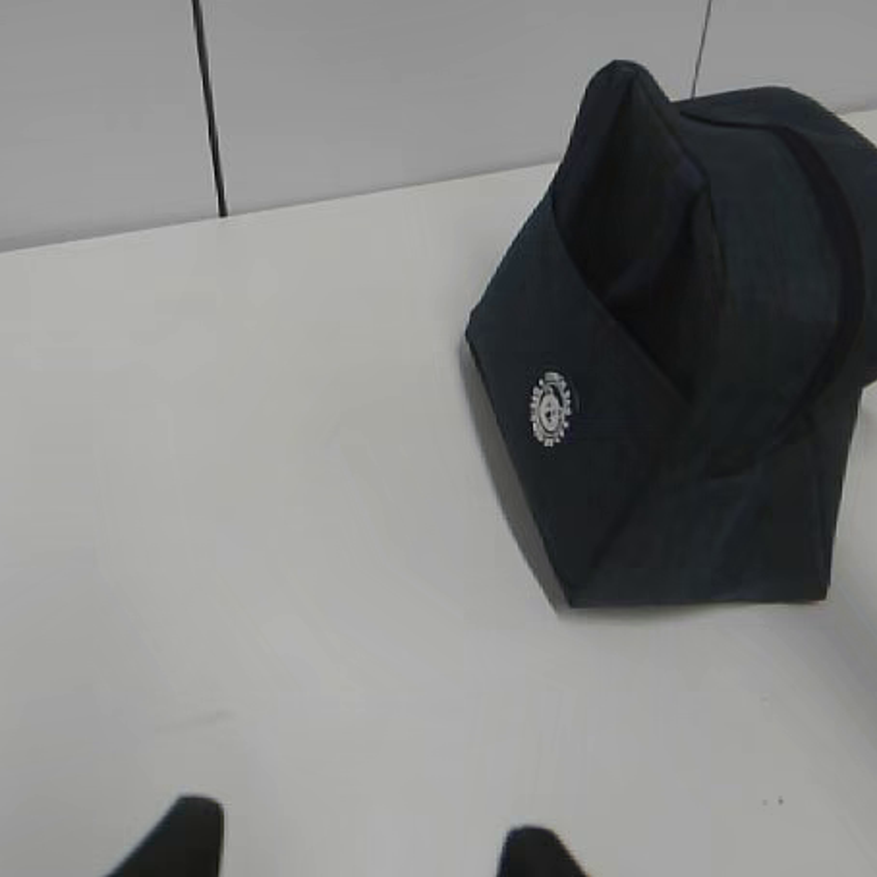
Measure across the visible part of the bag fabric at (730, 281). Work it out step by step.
Actual size ≈ 24.4 cm
Opposite edges: (576, 606), (815, 103)
Size in pixels = √((815 − 576)² + (606 − 103)²) = 557 px
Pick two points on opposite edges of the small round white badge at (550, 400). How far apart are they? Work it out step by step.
Actual size ≈ 3.5 cm
Opposite edges: (550, 371), (550, 447)
Size in pixels = 447 − 371 = 76 px
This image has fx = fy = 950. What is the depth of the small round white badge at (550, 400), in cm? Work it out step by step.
Distance from the camera = focal length × actual size / size in pixels = 950 × 3.5 / 76 = 43.8 cm
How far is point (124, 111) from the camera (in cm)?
64.7
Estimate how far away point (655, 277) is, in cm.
38.6
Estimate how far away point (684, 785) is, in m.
0.370
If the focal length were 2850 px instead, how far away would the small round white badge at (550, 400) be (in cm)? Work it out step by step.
Distance from the camera = focal length × actual size / size in pixels = 2850 × 3.5 / 76 = 131.2 cm
